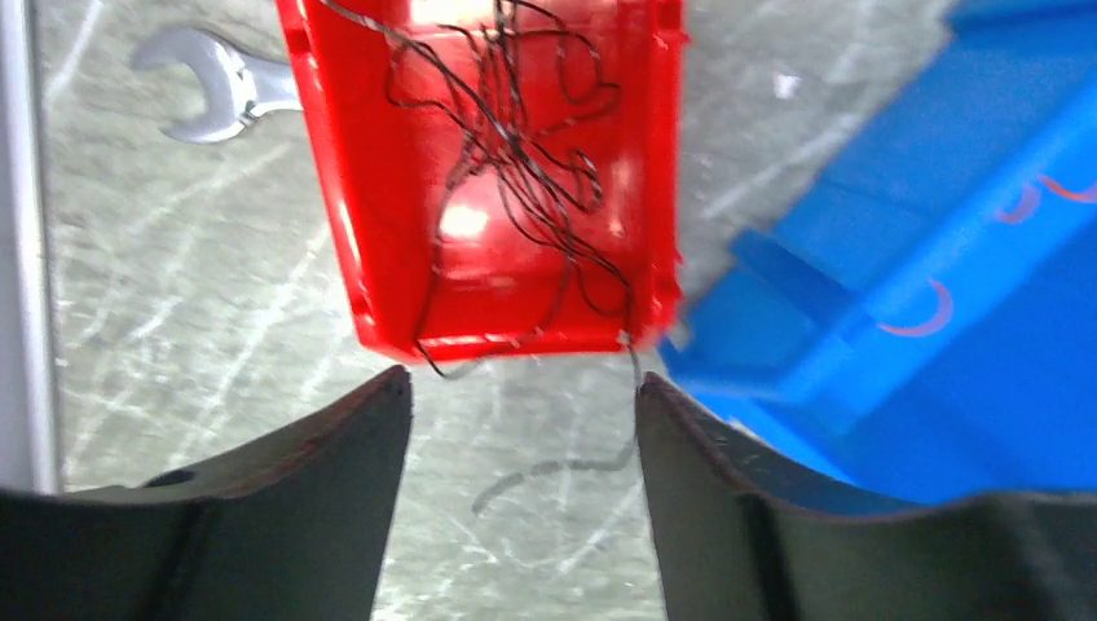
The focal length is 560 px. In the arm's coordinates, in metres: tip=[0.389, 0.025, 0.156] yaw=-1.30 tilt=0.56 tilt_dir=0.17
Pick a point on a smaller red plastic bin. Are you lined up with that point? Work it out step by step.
Smaller red plastic bin: pixel (386, 148)
Spot straight below the gripper: (519, 259)
Gap right in the image: about -0.052 m
Gap up in the image: about 0.054 m
Image right, in the arm's axes = (cos(yaw), sin(yaw)) = (cos(-1.30), sin(-1.30)) = (0.267, -0.964)
Image up, in the arm's axes = (-sin(yaw), cos(yaw)) = (0.964, 0.267)
Move = gap right * image right + gap up * image up = -0.052 * (0.267, -0.964) + 0.054 * (0.964, 0.267) = (0.038, 0.065) m
New position = tip + move = (0.389, 0.025) + (0.038, 0.065) = (0.427, 0.090) m
Length of the move = sqrt(0.038^2 + 0.065^2) = 0.075 m
Lined up (within 0.02 m)? 0.075 >= 0.02, so no
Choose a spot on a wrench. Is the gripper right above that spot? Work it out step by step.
Wrench: pixel (249, 84)
Spot straight below the gripper: (519, 259)
Gap right in the image: about -0.119 m
Gap up in the image: about 0.079 m
Image right, in the arm's axes = (cos(yaw), sin(yaw)) = (cos(-1.30), sin(-1.30)) = (0.267, -0.964)
Image up, in the arm's axes = (-sin(yaw), cos(yaw)) = (0.964, 0.267)
Move = gap right * image right + gap up * image up = -0.119 * (0.267, -0.964) + 0.079 * (0.964, 0.267) = (0.044, 0.136) m
New position = tip + move = (0.389, 0.025) + (0.044, 0.136) = (0.433, 0.161) m
Length of the move = sqrt(0.044^2 + 0.136^2) = 0.143 m
Lined up (within 0.02 m)? 0.143 >= 0.02, so no
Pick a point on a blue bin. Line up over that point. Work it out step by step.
Blue bin: pixel (950, 417)
Spot straight below the gripper: (519, 259)
Gap right in the image: about 0.221 m
Gap up in the image: about -0.077 m
Image right, in the arm's axes = (cos(yaw), sin(yaw)) = (cos(-1.30), sin(-1.30)) = (0.267, -0.964)
Image up, in the arm's axes = (-sin(yaw), cos(yaw)) = (0.964, 0.267)
Move = gap right * image right + gap up * image up = 0.221 * (0.267, -0.964) + (-0.077) * (0.964, 0.267) = (-0.015, -0.234) m
New position = tip + move = (0.389, 0.025) + (-0.015, -0.234) = (0.374, -0.209) m
Length of the move = sqrt((-0.015)^2 + (-0.234)^2) = 0.234 m
Lined up to begin with (within 0.02 m)? 0.234 >= 0.02, so no
